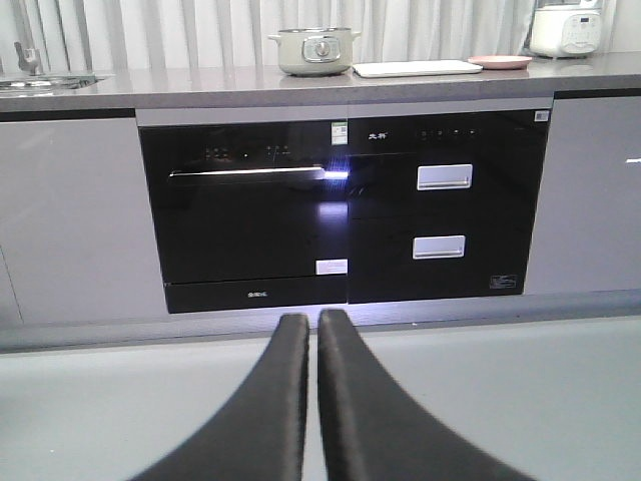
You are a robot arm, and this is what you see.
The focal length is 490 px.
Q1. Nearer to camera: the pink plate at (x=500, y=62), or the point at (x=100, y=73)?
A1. The pink plate at (x=500, y=62).

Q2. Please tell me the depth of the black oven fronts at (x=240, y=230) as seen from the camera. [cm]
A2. 149.7 cm.

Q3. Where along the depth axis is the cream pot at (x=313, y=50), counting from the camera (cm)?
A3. 148.9 cm.

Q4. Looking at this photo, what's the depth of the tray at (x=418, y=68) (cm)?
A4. 156.8 cm.

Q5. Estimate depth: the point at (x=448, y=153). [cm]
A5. 145.2 cm.

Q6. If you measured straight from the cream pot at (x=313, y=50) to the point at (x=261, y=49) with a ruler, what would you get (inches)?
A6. 18.9 in.

